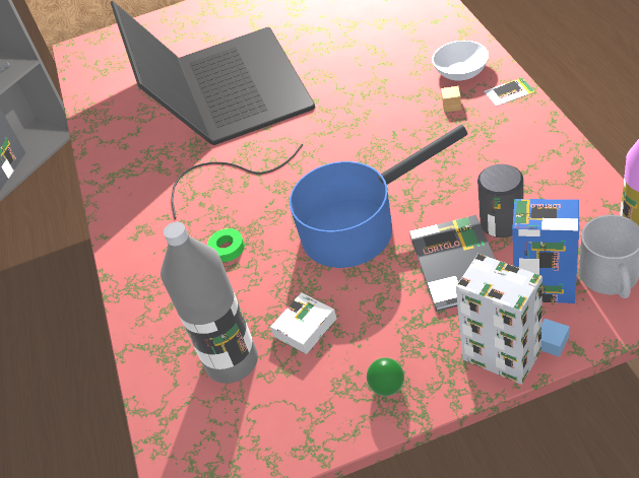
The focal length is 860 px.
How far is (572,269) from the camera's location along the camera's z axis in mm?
1291

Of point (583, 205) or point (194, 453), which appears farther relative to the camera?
point (583, 205)

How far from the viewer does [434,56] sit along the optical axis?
70.18 inches

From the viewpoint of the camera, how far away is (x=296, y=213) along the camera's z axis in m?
1.514

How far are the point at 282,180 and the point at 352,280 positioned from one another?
0.988 ft

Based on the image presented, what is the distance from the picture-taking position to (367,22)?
197.7cm

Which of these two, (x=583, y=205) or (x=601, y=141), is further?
(x=601, y=141)

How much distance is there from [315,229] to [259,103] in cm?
49.6

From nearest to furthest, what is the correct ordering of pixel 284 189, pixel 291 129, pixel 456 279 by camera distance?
pixel 456 279 → pixel 284 189 → pixel 291 129

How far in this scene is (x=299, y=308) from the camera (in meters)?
1.406

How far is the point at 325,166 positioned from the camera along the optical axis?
5.022ft

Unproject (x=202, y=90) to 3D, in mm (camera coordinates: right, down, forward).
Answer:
(-256, -325, 1888)

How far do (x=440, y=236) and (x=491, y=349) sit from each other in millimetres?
286

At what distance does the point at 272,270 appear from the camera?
151.1 cm

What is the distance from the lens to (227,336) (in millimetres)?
1287

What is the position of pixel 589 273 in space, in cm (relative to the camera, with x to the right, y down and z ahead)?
(42.1, 5.4, 134.0)

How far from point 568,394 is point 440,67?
0.852m
